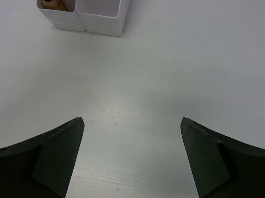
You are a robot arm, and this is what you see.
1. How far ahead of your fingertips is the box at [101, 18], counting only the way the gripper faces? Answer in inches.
about 10.8 inches
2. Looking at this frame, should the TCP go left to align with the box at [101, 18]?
yep
